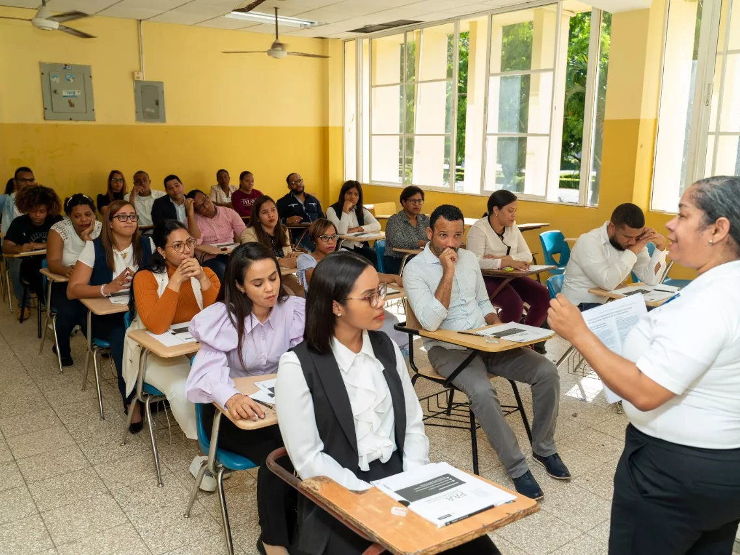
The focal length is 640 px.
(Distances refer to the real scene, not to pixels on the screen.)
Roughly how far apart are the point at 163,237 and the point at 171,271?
0.19m

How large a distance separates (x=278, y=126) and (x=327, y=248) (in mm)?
5750

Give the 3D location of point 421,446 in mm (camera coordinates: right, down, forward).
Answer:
(164, 537, 2030)

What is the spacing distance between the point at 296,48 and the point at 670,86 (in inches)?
222

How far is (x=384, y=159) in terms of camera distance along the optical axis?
10.2 meters

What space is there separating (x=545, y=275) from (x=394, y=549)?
629 centimetres

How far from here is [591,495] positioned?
3.04 m

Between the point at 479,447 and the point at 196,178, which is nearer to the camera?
the point at 479,447

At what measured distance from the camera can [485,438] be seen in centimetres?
365

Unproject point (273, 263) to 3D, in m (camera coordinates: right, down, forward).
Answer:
(-0.40, -0.06, 2.62)

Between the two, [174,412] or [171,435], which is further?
[171,435]

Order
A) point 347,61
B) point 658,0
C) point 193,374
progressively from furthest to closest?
point 347,61 > point 658,0 > point 193,374

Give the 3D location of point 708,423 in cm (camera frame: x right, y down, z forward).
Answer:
(81, 35, 154)

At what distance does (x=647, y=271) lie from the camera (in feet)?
15.3

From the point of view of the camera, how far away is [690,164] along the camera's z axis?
6296 mm

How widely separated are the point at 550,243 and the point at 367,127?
5.46 metres

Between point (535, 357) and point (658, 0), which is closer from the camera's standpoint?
point (535, 357)

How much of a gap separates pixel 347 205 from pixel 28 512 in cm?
473

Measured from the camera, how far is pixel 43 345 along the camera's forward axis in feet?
16.8

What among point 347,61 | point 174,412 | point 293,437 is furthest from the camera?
point 347,61

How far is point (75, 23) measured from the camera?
314 inches

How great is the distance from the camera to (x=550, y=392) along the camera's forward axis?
320 centimetres

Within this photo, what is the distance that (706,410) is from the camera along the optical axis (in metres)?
1.53
